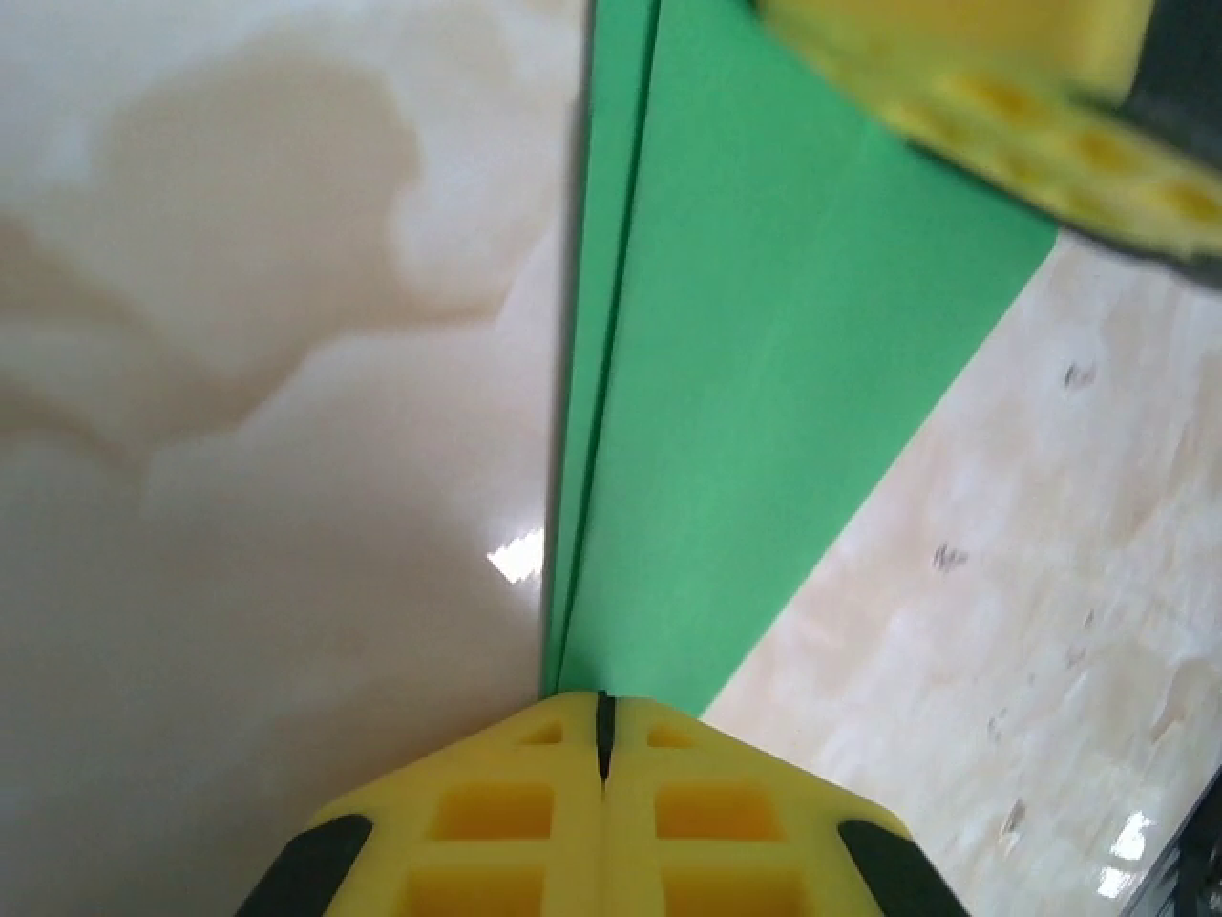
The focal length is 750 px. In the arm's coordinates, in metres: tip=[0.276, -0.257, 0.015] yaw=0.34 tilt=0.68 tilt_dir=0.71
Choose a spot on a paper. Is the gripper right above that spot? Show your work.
Paper: at (764, 383)
Going straight down, the gripper lands at: (590, 728)
Gap right in the picture ~ 0.027 m
Gap up in the picture ~ 0.043 m
Picture right, in the arm's axes = (cos(yaw), sin(yaw)) = (cos(0.34), sin(0.34)) = (0.943, 0.333)
Picture up, in the arm's axes = (-sin(yaw), cos(yaw)) = (-0.333, 0.943)
Move = gap right * picture right + gap up * picture up = 0.027 * (0.943, 0.333) + 0.043 * (-0.333, 0.943) = (0.011, 0.050) m
Goal = tip + move = (0.276, -0.257) + (0.011, 0.050) = (0.287, -0.207) m
Distance to move = sqrt(0.011**2 + 0.050**2) = 0.051 m
Lined up (within 0.02 m)? 0.051 >= 0.02, so no
